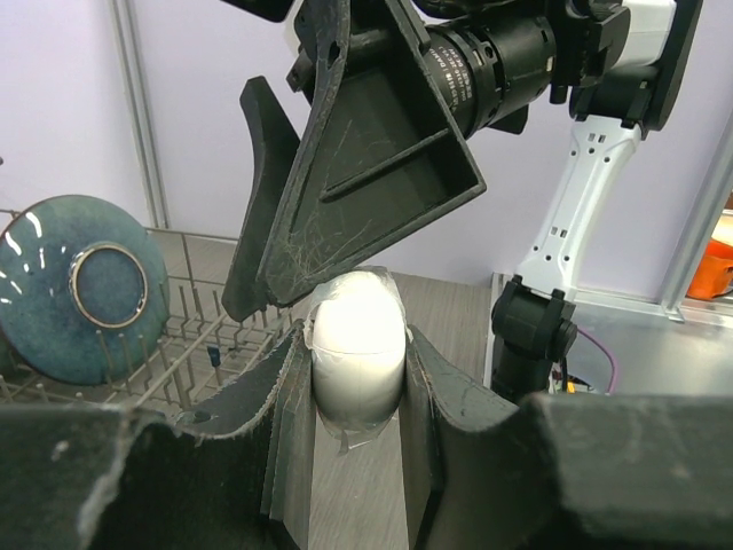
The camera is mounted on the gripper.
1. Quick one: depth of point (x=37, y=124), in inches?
26.7in
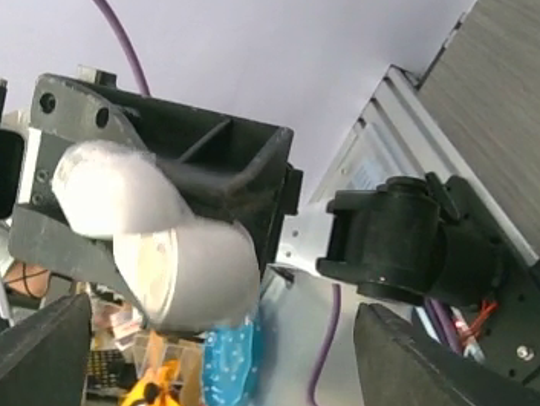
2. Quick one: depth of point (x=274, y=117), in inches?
29.5in
